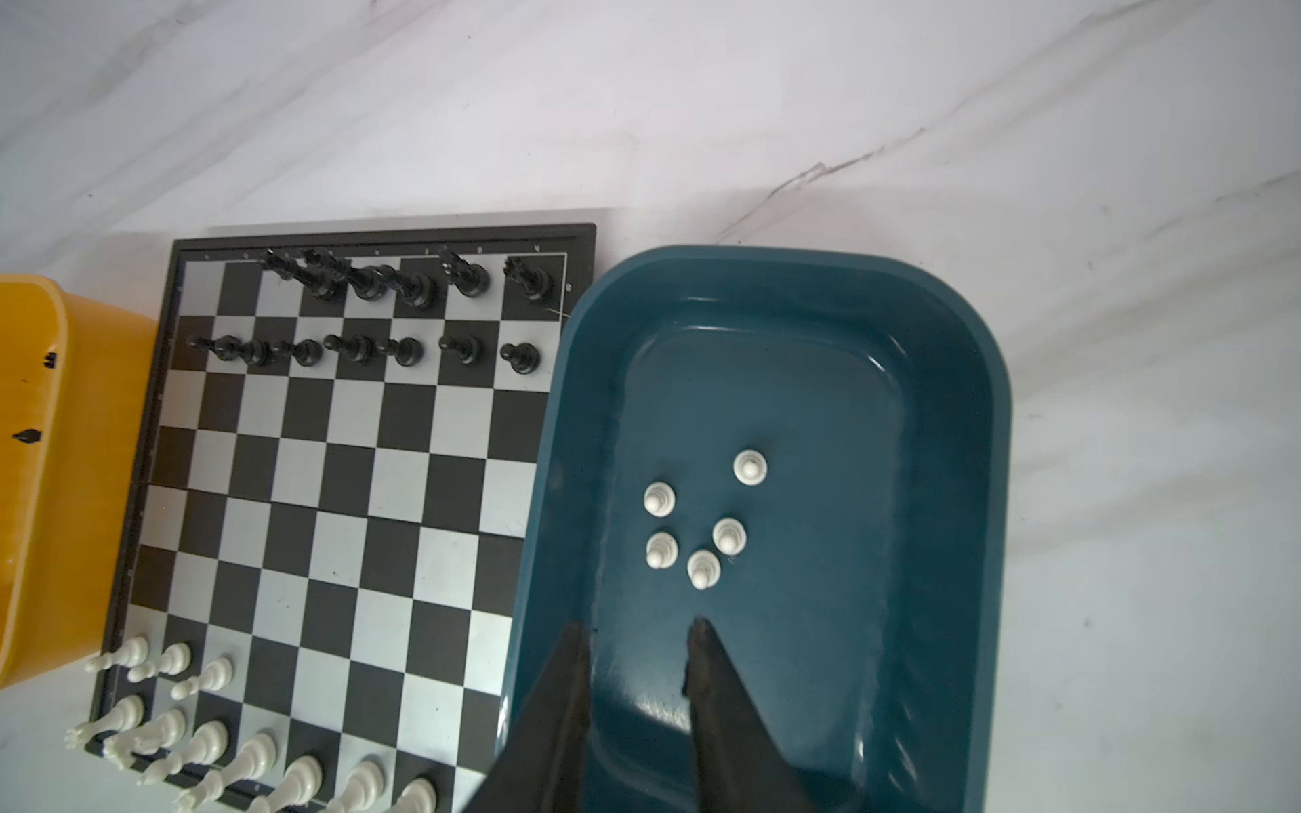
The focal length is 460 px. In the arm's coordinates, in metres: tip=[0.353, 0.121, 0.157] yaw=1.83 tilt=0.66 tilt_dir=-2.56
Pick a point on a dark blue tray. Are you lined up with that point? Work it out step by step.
Dark blue tray: pixel (810, 366)
Spot straight below the gripper: (696, 535)
Gap right in the picture ~ 0.059 m
Gap up in the picture ~ 0.078 m
Picture right, in the arm's axes = (cos(yaw), sin(yaw)) = (cos(1.83), sin(1.83)) = (-0.256, 0.967)
Picture up, in the arm's axes = (-sin(yaw), cos(yaw)) = (-0.967, -0.256)
Move = gap right * picture right + gap up * picture up = 0.059 * (-0.256, 0.967) + 0.078 * (-0.967, -0.256) = (-0.091, 0.037) m
Target = tip + move = (0.353, 0.121) + (-0.091, 0.037) = (0.262, 0.158) m
Distance to move = sqrt((-0.091)**2 + 0.037**2) = 0.098 m
Lined up (within 0.02 m)? 0.098 >= 0.02, so no
